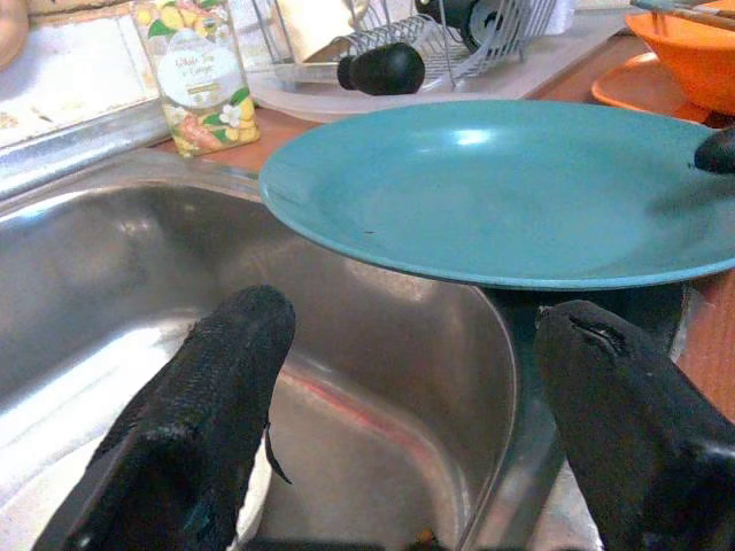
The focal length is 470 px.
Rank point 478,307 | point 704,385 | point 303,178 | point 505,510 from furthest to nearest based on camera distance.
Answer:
point 303,178, point 478,307, point 704,385, point 505,510

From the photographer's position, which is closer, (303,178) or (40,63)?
(303,178)

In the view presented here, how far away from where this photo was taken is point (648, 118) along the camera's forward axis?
262mm

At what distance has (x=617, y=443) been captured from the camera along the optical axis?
0.069 m

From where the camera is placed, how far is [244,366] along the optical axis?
2.87 inches

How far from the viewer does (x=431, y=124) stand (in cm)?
30.6

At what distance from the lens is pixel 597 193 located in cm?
24.0

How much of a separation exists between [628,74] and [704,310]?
1.061 feet

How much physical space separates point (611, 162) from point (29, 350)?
16.68 inches

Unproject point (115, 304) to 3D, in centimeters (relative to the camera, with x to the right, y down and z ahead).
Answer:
(-21.5, 2.0, 38.8)

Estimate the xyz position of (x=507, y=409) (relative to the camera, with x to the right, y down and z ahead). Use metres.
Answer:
(0.046, 0.044, 0.158)

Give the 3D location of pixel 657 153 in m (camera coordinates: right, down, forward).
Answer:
(0.153, -0.069, 0.245)

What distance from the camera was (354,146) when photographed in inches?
11.05

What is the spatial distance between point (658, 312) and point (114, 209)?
366 mm

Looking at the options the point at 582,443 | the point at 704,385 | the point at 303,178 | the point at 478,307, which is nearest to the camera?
the point at 582,443

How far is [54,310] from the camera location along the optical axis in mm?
357

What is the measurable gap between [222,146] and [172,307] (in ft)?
0.486

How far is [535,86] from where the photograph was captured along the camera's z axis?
430 millimetres

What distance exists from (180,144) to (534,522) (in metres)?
0.390

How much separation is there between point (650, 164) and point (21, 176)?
1.476 feet

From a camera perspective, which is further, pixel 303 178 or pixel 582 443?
pixel 303 178

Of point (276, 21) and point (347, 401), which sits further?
point (276, 21)

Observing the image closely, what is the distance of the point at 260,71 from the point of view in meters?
0.524
